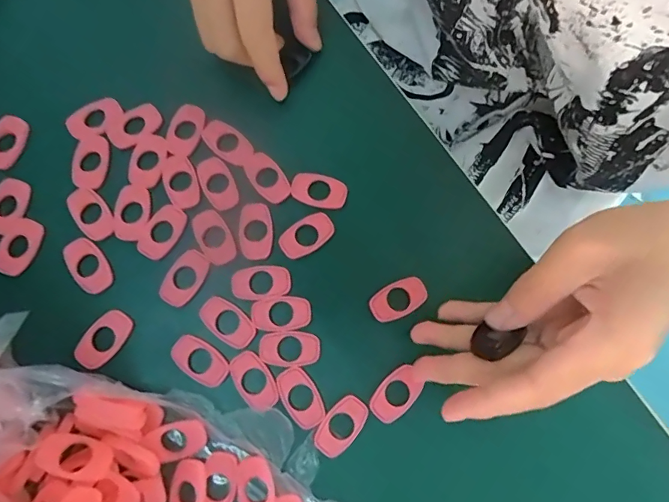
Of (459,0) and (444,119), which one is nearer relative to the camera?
(459,0)

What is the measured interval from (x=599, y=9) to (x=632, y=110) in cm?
6.4

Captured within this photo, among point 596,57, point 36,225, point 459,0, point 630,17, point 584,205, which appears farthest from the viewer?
point 584,205

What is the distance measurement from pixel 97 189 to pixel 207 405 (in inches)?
5.57

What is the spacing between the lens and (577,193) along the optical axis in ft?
1.238

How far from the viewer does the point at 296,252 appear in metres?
0.256

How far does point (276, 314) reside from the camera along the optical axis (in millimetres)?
248

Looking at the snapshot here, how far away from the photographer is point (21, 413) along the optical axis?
21.0 cm

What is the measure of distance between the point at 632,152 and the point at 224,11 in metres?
0.259

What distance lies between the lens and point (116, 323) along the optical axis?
245 mm

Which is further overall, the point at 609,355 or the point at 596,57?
the point at 596,57

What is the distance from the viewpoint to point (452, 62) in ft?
1.133

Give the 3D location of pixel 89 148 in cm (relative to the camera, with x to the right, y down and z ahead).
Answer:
(-14.6, -6.1, 26.8)

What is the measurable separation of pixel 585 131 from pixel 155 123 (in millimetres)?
265

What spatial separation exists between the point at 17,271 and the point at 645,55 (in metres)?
0.352

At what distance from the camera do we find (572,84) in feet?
0.910

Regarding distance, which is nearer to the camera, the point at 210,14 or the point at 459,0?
the point at 210,14

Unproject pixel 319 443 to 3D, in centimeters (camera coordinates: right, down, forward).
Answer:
(-0.8, 10.0, 23.4)

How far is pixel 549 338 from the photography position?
0.671 feet

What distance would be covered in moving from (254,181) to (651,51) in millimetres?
217

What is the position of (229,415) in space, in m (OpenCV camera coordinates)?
(-0.054, 0.085, 0.232)

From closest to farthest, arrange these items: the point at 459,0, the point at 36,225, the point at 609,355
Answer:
the point at 609,355, the point at 36,225, the point at 459,0

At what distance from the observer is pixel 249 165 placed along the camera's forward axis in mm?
268
